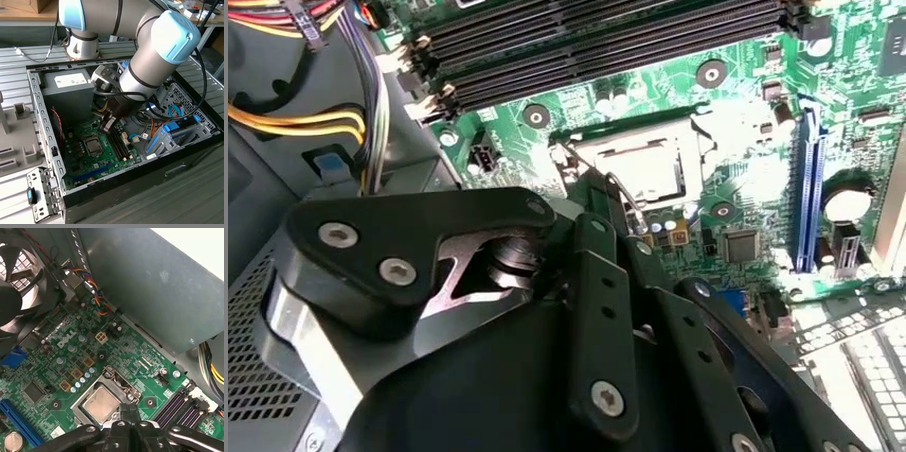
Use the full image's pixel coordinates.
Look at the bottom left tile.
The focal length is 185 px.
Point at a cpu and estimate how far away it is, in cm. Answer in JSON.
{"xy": [100, 403], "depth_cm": 20.1}
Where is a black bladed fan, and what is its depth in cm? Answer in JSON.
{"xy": [3, 292], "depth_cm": 12.3}
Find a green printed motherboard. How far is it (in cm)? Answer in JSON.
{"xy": [87, 364], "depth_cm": 21.0}
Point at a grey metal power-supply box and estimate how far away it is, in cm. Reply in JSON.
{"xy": [175, 289], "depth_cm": 11.0}
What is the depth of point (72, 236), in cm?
15.8
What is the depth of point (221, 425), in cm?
19.6
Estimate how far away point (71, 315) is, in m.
0.230
